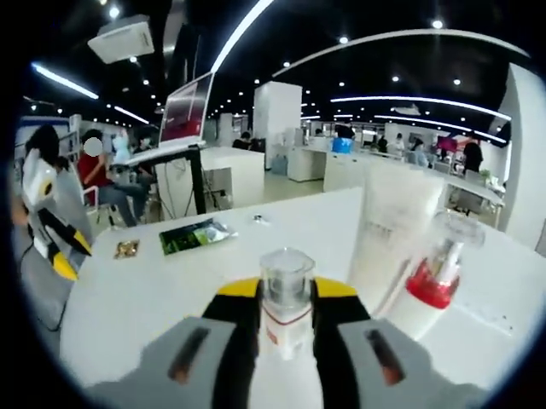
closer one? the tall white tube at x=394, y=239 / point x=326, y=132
tall white tube at x=394, y=239
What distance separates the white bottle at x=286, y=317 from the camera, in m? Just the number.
0.098
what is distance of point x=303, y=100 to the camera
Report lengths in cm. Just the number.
504.7
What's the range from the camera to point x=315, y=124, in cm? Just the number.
498.2
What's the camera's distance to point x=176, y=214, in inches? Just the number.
63.8
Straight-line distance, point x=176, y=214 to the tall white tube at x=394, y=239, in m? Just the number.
1.946
